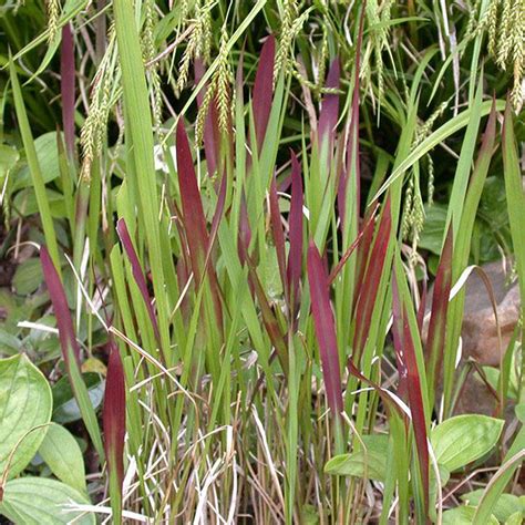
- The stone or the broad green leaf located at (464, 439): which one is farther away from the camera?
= stone
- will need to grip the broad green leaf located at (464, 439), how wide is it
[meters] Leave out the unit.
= 0.05
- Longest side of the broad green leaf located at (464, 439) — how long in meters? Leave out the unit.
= 0.07
